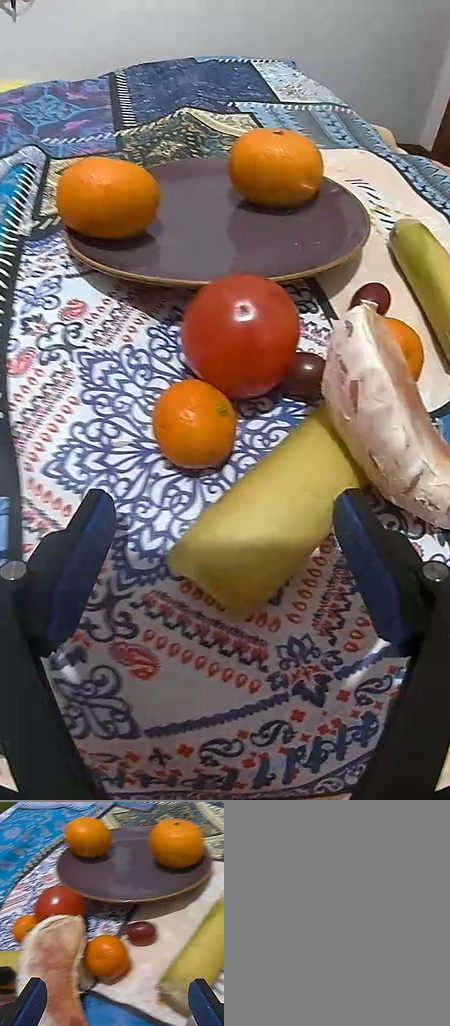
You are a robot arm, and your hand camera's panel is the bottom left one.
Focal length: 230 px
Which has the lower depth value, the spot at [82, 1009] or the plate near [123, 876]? Should be the spot at [82, 1009].
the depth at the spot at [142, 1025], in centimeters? Around 15.9 cm.
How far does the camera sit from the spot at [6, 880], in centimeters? Close to 32.1 cm.
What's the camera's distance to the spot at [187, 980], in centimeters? It's roughly 15.1 cm from the lens.
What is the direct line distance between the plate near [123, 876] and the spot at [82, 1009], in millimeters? Best guess: 161 mm.
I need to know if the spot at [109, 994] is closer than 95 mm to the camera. No
